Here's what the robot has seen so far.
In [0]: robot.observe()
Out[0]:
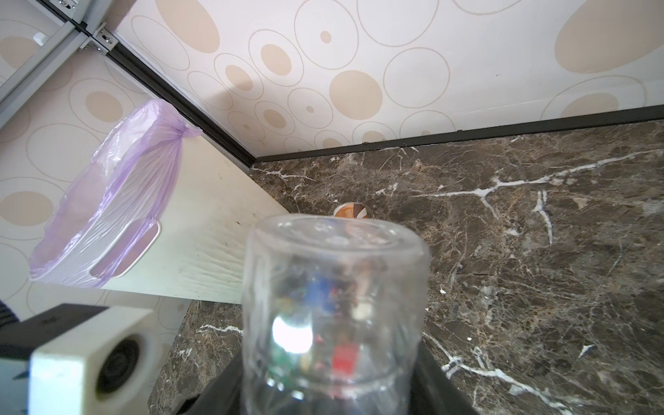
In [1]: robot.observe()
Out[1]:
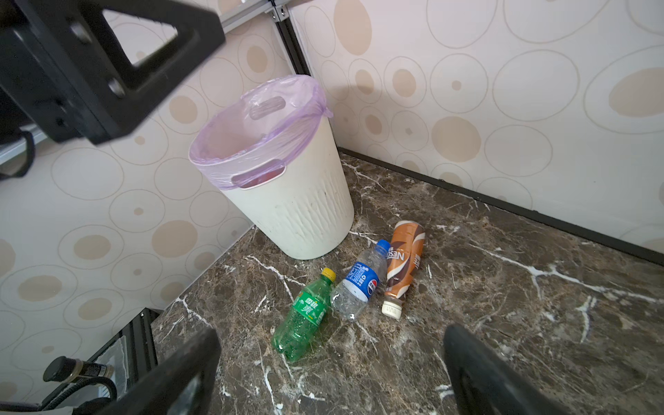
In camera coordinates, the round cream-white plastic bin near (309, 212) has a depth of 44 centimetres.
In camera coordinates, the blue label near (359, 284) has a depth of 41 centimetres.
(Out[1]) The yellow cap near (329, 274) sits 46 centimetres from the camera.
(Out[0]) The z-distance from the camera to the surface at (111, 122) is 50 centimetres.
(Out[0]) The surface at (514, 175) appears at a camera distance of 33 centimetres.
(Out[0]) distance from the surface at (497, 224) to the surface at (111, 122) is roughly 76 centimetres
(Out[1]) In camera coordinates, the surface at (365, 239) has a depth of 53 centimetres.
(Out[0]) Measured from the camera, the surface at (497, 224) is 32 centimetres away.
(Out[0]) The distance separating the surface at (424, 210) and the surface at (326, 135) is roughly 30 centimetres.
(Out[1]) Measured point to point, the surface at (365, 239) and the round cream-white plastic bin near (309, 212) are 16 centimetres apart.
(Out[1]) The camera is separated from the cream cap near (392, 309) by 39 centimetres.
